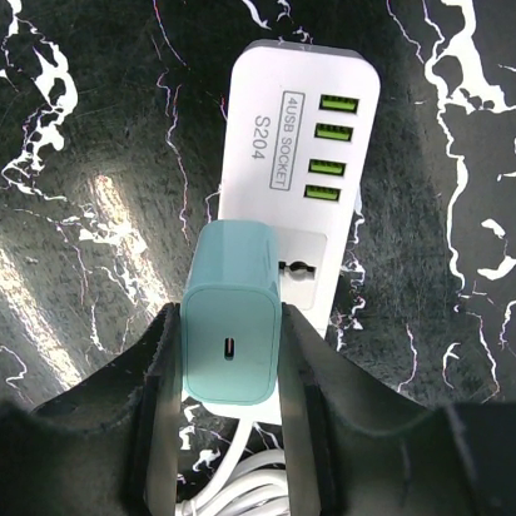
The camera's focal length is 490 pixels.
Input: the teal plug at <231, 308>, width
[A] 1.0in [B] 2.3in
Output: [A]
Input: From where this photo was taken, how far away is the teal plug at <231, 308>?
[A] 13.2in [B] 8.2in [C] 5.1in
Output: [C]
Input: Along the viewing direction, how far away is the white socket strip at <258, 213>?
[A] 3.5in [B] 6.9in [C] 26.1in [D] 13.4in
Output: [B]
